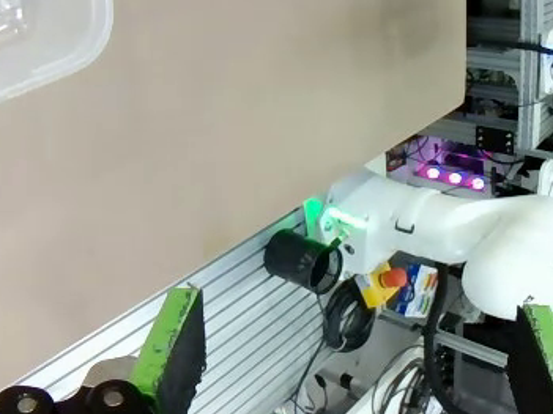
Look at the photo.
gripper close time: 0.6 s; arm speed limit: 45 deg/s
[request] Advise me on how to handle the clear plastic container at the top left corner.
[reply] Grip it gently by its rim so that the thin plastic doesn't bend or crack.
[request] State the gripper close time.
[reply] 0.6 s
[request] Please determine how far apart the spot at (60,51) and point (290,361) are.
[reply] 770 mm.
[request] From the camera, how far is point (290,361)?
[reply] 1055 mm.
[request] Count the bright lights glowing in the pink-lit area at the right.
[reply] There are three bright lights in the pink-lit area.
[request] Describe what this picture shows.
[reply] A gripper with green-edged black fingers is above a plain tan surface with a clear plastic container at one corner, beside a white robot arm with a green light, a black cylinder, cables and a metal frame.
